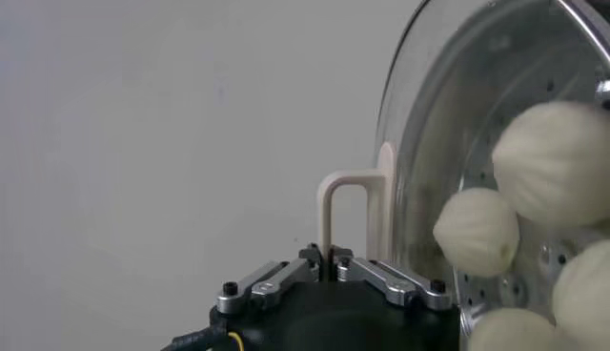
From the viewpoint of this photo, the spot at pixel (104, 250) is 51.6 cm away.
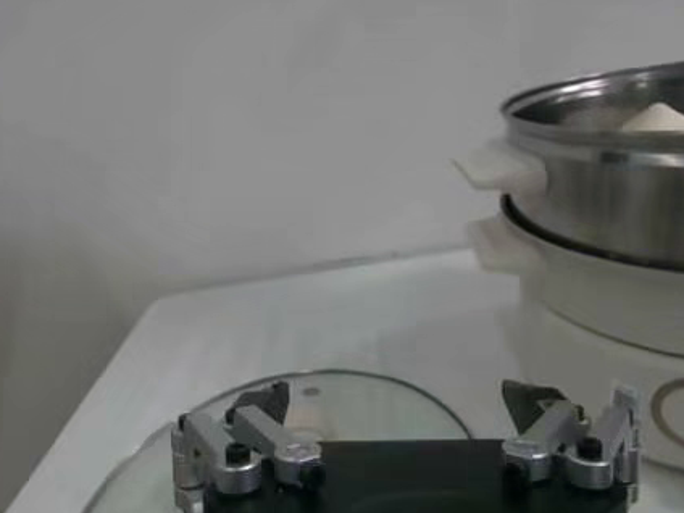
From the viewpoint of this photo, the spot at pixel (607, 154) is 27.0 cm away.
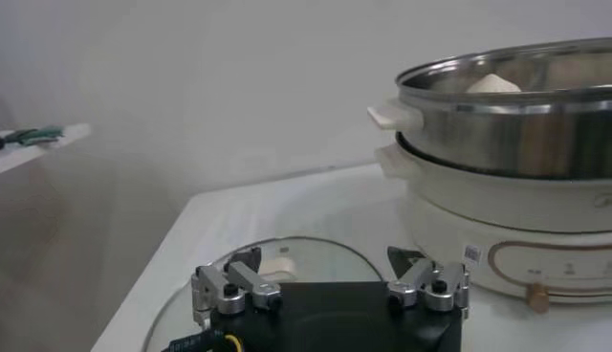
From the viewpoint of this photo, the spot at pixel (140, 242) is 79.0 cm away.
